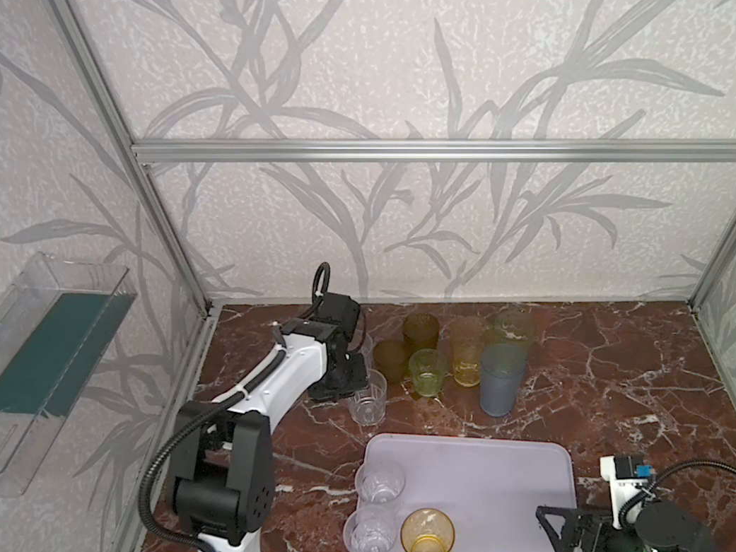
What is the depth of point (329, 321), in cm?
78.4
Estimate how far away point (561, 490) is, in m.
0.96
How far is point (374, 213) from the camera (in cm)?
110.2
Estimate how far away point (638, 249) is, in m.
1.18
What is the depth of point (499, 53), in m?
0.86
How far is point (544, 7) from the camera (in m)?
0.81
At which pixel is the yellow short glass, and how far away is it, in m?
(428, 534), 0.869 m
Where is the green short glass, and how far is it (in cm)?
(428, 366), 107.2 cm
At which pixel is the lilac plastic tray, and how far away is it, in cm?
(489, 488), 96.7 cm
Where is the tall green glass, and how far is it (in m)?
(514, 319), 1.270 m
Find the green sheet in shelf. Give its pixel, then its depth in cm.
(60, 361), 64.9 cm
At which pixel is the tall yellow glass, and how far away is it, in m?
(464, 336), 1.048 m
